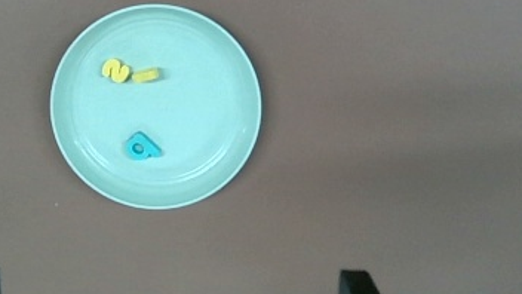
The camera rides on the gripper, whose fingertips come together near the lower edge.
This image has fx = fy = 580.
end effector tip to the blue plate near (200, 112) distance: 40.0 cm.
